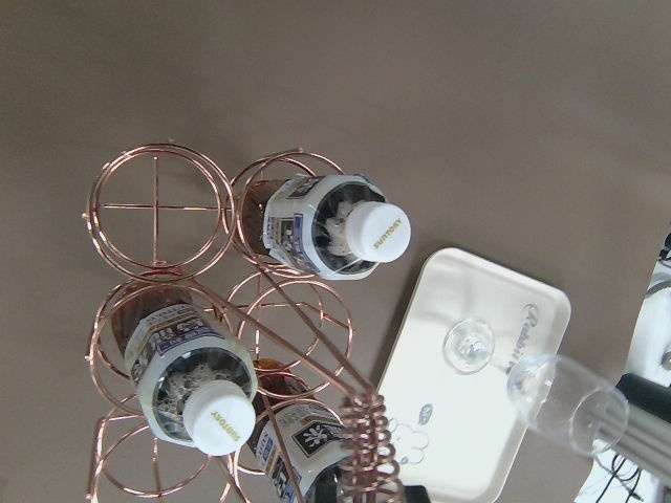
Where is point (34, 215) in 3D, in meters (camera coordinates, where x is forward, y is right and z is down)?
(0.440, -0.273, -0.035)

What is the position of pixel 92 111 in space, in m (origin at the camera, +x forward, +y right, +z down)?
(0.442, -0.221, -0.130)

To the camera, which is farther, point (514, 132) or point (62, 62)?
point (514, 132)

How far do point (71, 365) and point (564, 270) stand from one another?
576 mm

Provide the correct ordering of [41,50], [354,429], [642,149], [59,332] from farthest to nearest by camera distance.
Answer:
[642,149] > [59,332] > [41,50] > [354,429]

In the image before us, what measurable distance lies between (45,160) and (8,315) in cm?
14.7

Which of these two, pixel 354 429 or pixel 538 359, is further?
pixel 538 359

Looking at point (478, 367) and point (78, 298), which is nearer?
point (78, 298)

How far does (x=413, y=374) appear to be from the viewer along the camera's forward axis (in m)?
0.581

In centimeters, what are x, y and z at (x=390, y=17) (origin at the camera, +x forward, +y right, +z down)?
(51.1, 5.7, -24.9)

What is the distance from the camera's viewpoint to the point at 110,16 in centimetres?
43.5

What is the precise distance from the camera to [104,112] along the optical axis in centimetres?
44.5

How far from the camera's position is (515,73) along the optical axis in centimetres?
56.4

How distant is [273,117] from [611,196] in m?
0.447

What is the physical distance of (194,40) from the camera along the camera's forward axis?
0.459 meters

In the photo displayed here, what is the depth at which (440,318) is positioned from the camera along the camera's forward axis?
0.580 meters

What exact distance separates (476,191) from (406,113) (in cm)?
12.5

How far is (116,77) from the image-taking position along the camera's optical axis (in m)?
0.444

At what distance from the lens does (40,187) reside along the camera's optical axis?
0.439 metres

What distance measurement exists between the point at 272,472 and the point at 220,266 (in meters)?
0.225

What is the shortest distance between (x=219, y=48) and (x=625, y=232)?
55.2cm

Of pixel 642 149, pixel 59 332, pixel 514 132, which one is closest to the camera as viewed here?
pixel 59 332

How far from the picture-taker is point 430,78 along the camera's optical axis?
21.01 inches
